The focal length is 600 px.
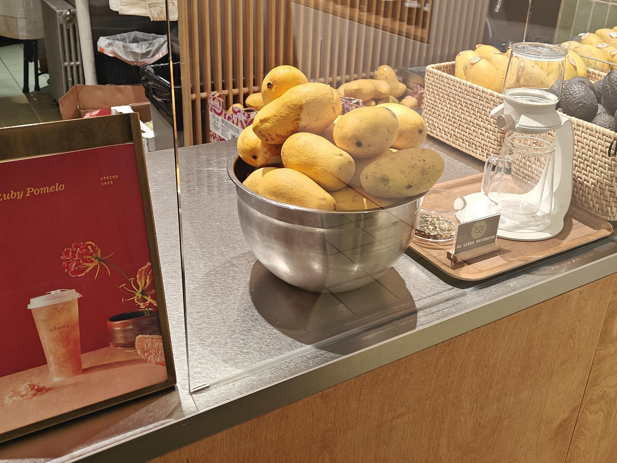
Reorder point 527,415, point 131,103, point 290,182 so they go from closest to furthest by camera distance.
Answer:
point 290,182 < point 527,415 < point 131,103

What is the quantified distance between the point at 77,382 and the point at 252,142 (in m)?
0.34

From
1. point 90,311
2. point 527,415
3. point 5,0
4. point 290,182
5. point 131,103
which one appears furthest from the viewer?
point 5,0

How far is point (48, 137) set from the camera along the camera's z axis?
0.53 m

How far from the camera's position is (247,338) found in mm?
728

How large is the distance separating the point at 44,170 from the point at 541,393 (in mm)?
856

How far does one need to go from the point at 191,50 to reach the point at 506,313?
68cm

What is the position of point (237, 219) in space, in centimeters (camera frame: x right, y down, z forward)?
(-12, -2, 99)

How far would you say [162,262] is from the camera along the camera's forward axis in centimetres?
87

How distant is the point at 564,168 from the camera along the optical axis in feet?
3.24

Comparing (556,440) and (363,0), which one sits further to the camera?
(556,440)

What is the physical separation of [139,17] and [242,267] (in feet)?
13.1

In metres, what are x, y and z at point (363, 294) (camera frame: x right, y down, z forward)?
(0.07, 0.08, 0.81)

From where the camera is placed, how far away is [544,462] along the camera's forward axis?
1.14m

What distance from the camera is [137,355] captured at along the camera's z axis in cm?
62

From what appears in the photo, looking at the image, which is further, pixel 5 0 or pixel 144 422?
pixel 5 0

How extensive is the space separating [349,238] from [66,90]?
4493mm

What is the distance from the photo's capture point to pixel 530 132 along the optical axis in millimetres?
946

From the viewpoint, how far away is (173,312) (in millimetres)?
760

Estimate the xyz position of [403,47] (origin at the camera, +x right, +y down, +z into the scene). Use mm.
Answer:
(130, -252, 822)

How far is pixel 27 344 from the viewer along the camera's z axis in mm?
564

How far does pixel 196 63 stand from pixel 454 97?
0.55m

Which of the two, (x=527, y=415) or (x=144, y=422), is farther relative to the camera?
(x=527, y=415)
